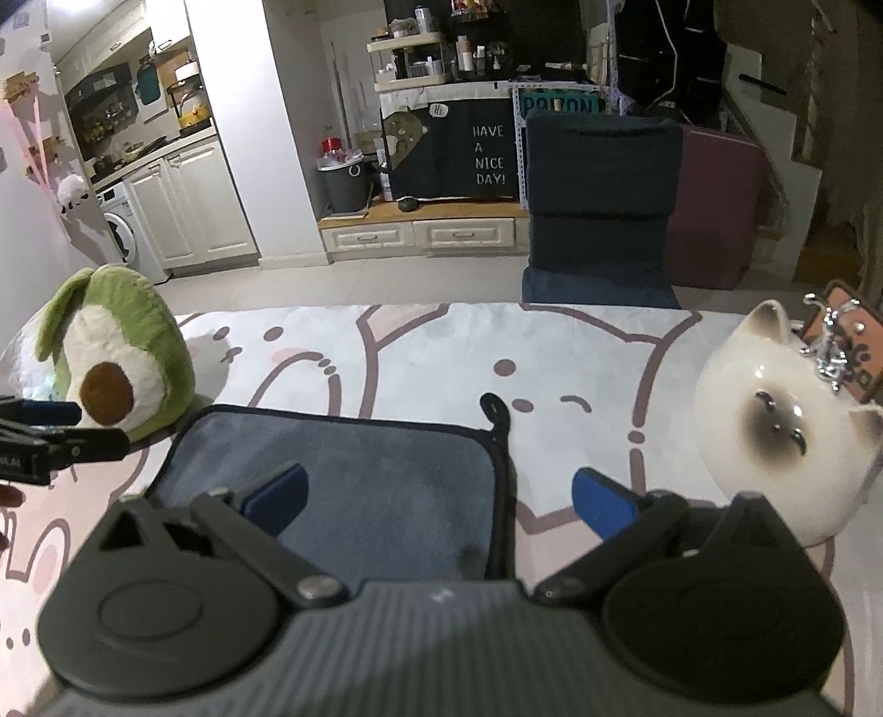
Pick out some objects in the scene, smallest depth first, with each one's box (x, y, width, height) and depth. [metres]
- dark gray mat: [148, 410, 348, 181], 0.271 m
- green avocado plush toy: [36, 266, 159, 176], 0.303 m
- dark blue folding chair: [522, 112, 160, 196], 0.862 m
- maroon foam cushion: [664, 126, 104, 164], 1.422 m
- black chalkboard sign: [390, 99, 128, 100], 1.692 m
- gray trash bin: [318, 157, 53, 56], 1.894 m
- white washing machine: [98, 183, 73, 101], 2.089 m

